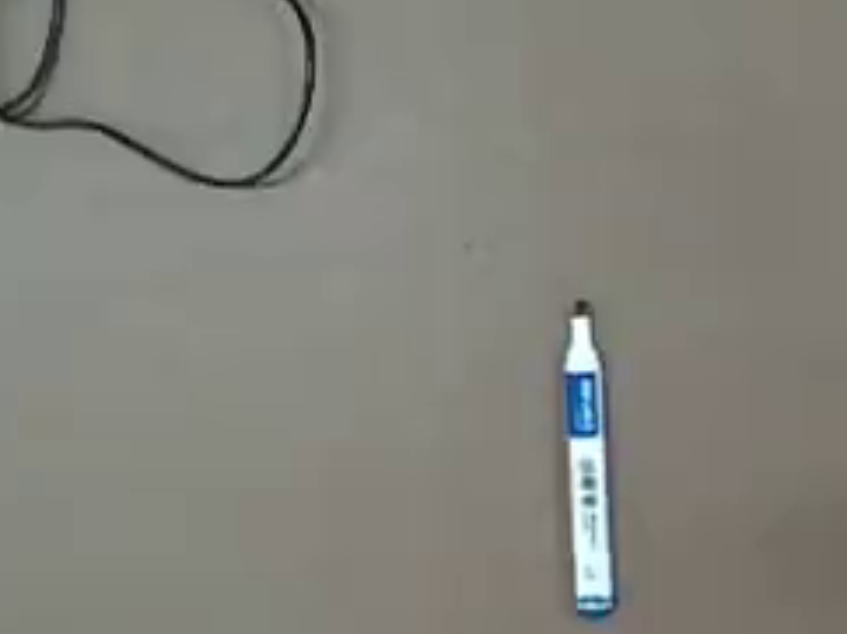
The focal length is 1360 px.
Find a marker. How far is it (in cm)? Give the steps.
Position in the image: (582, 366)
Edges: (578, 303), (596, 617)
Size in the image = sqrt((596 - 578)**2 + (617 - 303)**2) = 315 px
True size ~ 13.6 cm
Depth = focal length * true size / size in the image = 1360 * 13.6 / 315 = 58.7 cm
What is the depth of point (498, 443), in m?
0.596
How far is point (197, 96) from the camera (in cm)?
58.8
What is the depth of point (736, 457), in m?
0.590
